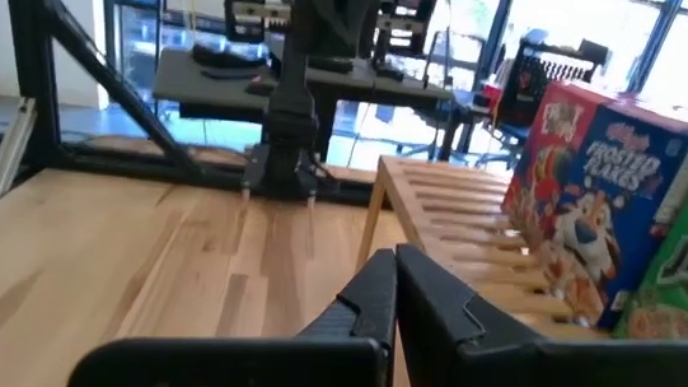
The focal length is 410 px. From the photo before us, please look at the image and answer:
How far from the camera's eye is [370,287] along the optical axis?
0.077 meters

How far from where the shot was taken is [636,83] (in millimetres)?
3719

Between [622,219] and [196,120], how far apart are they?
3.143 feet

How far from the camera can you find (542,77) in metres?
2.220

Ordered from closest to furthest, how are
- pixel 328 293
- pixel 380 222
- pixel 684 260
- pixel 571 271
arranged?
pixel 684 260 < pixel 571 271 < pixel 328 293 < pixel 380 222

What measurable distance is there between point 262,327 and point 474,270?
24.3 cm

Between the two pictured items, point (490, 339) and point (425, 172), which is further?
point (425, 172)

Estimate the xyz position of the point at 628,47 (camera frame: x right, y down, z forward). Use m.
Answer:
(2.583, -1.320, 3.590)

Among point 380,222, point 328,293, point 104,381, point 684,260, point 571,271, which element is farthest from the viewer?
point 380,222

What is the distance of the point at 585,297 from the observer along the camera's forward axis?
243 mm

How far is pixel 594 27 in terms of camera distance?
350.9 centimetres

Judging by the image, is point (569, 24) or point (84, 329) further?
point (569, 24)

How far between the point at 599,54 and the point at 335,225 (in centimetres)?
231.8

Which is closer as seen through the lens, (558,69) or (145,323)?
(145,323)

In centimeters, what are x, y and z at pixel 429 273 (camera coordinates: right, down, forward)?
(1.8, 1.6, 8.4)

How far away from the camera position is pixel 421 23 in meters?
0.375

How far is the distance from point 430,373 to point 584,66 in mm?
2644

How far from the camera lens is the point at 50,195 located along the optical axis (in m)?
0.585

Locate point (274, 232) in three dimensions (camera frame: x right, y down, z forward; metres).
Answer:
(-0.100, 0.056, 0.603)

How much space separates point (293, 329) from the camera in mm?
435

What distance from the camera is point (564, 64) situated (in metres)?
2.210

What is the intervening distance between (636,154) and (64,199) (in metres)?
0.658

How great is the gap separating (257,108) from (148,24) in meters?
2.858
